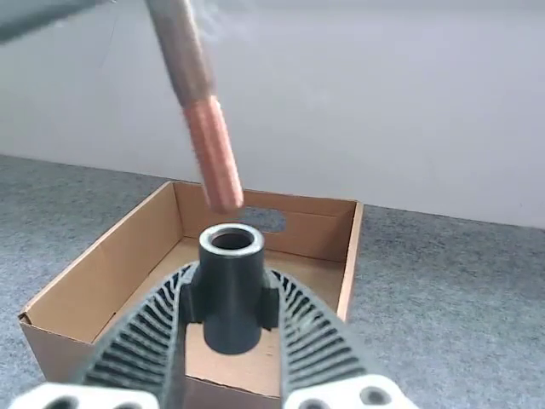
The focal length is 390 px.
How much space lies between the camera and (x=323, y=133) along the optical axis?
0.43m

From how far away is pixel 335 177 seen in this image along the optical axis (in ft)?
1.48

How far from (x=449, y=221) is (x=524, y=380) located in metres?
0.19

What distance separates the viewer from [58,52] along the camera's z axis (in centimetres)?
50.2

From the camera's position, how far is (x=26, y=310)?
0.764ft

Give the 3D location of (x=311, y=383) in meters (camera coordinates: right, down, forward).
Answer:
(0.009, 0.038, 0.079)

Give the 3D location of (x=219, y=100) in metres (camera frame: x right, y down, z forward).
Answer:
(-0.055, -0.115, 0.453)

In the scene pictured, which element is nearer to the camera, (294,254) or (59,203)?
(294,254)

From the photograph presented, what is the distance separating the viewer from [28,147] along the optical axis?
62.2cm

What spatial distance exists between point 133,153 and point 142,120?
0.193 ft

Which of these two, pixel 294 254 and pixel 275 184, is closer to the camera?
pixel 294 254

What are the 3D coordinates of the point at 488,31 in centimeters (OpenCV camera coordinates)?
(18.8, -14.1, 32.8)

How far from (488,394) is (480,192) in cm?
21.7

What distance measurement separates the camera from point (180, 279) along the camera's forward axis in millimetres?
113

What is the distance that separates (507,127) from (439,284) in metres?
0.16

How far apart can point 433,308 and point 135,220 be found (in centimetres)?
25.3

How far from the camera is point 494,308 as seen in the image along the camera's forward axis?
1.002 feet

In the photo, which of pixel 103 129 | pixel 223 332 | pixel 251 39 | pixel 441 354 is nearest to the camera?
pixel 223 332

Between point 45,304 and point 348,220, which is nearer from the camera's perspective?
point 45,304

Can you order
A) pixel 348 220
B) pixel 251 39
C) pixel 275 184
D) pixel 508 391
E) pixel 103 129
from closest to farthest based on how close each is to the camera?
1. pixel 508 391
2. pixel 348 220
3. pixel 251 39
4. pixel 275 184
5. pixel 103 129

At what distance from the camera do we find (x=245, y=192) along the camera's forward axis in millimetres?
368

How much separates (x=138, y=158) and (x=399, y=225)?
1.175ft

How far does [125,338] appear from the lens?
0.09 meters
